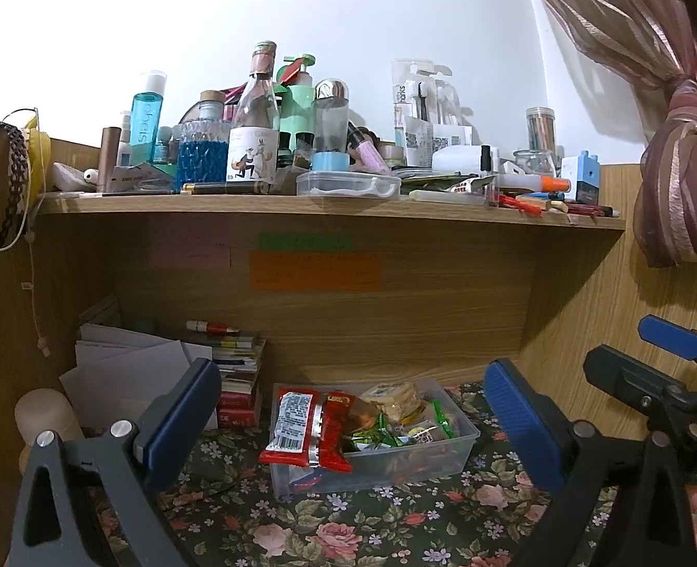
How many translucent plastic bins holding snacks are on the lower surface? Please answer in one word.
One
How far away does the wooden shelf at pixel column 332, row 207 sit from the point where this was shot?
0.264 m.
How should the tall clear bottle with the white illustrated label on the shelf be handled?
It should be gripped gently around its body and lifted straight up so that it does not knock over the neighbouring bottles.
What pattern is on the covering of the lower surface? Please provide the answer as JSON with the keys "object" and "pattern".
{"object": "surface covering", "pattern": "floral"}
